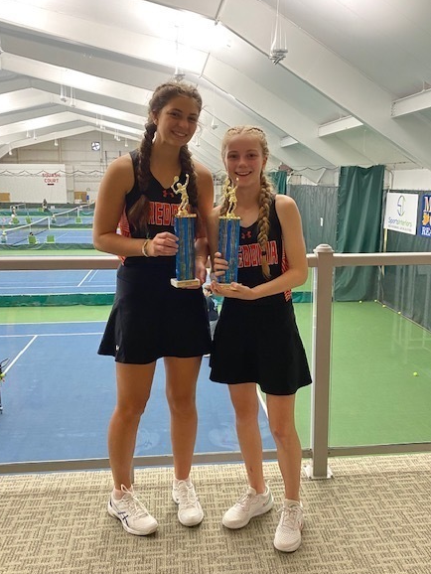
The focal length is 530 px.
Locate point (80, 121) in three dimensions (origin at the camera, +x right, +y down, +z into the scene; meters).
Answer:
(-5.19, -6.39, 20.61)

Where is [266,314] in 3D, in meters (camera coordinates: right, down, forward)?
(0.16, 0.09, 1.69)

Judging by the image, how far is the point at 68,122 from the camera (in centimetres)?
1963

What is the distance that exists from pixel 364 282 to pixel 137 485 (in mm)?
6004

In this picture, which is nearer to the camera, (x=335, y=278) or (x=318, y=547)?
(x=318, y=547)

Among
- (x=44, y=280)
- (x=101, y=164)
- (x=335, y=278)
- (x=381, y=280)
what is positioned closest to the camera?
(x=335, y=278)

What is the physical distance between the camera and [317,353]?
7.03ft

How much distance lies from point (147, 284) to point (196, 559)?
2.89 feet

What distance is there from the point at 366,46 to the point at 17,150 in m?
24.9

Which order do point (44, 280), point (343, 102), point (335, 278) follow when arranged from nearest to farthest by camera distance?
point (335, 278) → point (44, 280) → point (343, 102)

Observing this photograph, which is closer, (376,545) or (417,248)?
(376,545)

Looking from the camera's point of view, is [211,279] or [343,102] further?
[343,102]

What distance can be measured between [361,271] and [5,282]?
5.55 meters

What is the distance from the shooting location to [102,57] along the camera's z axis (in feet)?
28.8

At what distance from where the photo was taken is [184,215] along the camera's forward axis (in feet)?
4.99

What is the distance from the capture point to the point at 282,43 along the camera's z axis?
203 inches

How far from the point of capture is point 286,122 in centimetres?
890

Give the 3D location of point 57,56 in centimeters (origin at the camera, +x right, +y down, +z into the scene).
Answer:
(-260, -380, 878)

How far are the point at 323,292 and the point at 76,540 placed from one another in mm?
1244

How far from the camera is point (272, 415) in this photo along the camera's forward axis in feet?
5.74

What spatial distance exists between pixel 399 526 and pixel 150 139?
60.5 inches

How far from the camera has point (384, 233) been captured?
971 cm

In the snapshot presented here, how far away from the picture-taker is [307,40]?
17.9ft
